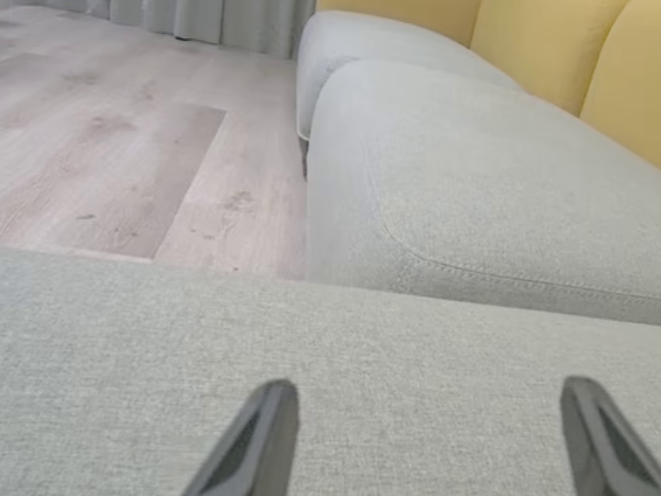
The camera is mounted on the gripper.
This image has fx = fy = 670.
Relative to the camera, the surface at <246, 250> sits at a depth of 132.7 centimeters.
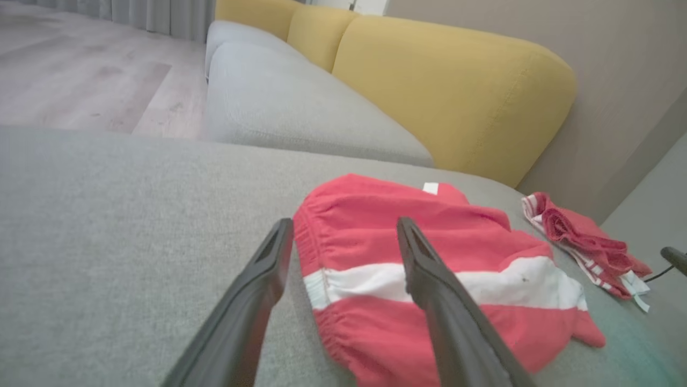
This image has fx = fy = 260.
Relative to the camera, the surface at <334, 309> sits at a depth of 13.3 centimeters.
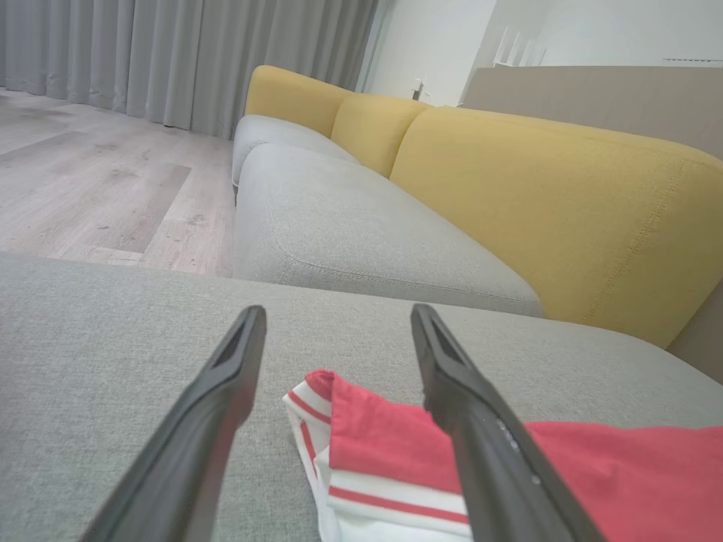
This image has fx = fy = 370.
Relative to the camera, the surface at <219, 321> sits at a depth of 26.9 centimeters.
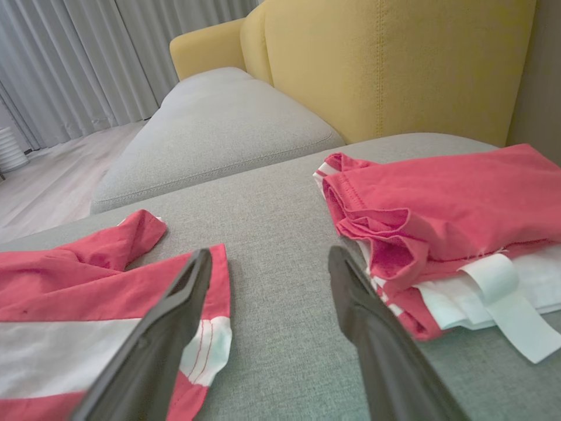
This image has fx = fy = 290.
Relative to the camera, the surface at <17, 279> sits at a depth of 17.4 centimeters.
